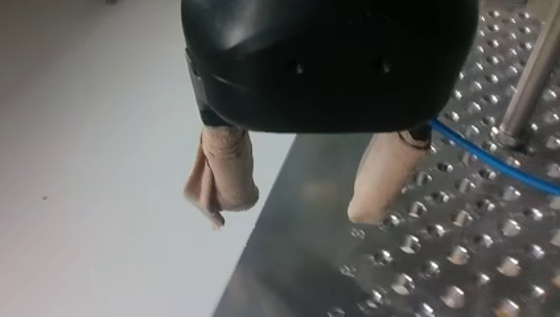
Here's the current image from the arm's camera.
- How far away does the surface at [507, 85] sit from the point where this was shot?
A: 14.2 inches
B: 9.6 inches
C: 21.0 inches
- B
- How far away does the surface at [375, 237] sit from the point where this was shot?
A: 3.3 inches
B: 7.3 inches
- B
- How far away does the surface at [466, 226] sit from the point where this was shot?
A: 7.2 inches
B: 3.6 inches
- A
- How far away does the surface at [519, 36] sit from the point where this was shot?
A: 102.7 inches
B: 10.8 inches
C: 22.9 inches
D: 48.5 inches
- B
